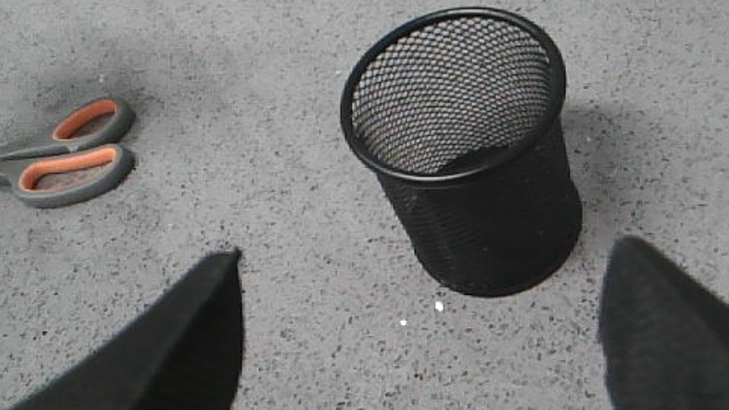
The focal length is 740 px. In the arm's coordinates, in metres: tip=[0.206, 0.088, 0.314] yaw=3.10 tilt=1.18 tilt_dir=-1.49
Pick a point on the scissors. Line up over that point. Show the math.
Scissors: pixel (64, 167)
Going straight down, the gripper lands: below the picture
Gap right in the picture ~ -0.273 m
Gap up in the picture ~ 0.236 m
Picture right, in the arm's axes = (cos(yaw), sin(yaw)) = (cos(3.10), sin(3.10)) = (-0.999, 0.042)
Picture up, in the arm's axes = (-sin(yaw), cos(yaw)) = (-0.042, -0.999)
Move = gap right * picture right + gap up * picture up = -0.273 * (-0.999, 0.042) + 0.236 * (-0.042, -0.999) = (0.263, -0.247) m
Target = tip + move = (0.206, 0.088) + (0.263, -0.247) = (0.469, -0.159) m
Length of the move = sqrt(0.263**2 + (-0.247)**2) = 0.361 m
Lined up already (within 0.02 m)? 0.361 >= 0.02, so no
